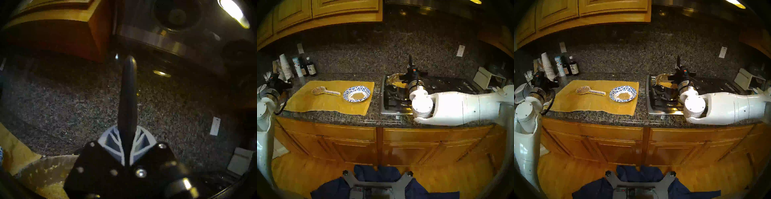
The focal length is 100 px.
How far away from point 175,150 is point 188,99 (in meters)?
0.292

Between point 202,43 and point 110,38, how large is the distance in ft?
1.528

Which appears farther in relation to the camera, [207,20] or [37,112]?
[37,112]

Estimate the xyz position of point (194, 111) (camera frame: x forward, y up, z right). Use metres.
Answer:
(0.521, -0.072, 0.385)

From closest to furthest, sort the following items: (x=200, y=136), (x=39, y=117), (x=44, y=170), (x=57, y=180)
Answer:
1. (x=44, y=170)
2. (x=57, y=180)
3. (x=39, y=117)
4. (x=200, y=136)

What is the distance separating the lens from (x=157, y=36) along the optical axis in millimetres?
461

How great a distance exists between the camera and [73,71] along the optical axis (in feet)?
1.650

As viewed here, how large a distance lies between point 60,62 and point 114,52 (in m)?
0.314

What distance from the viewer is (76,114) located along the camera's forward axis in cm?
48.6

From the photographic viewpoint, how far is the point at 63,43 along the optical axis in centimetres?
38.7

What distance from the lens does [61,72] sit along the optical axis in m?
0.498

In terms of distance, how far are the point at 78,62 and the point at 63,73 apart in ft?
0.340

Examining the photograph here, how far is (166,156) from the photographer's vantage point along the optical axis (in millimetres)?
64

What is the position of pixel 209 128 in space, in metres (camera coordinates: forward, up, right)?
(0.518, -0.179, 0.498)

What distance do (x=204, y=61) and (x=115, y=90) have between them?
0.526 meters

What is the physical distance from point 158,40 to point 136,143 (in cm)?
53.6

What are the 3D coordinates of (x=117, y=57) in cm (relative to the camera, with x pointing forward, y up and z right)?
(52.2, 22.2, -4.9)

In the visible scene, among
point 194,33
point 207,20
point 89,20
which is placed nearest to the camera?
point 89,20

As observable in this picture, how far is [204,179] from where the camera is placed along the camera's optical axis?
1.131ft

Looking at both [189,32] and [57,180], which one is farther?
[189,32]

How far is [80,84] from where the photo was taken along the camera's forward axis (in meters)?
0.500

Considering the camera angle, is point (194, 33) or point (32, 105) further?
point (32, 105)

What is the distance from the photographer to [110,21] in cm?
40.0
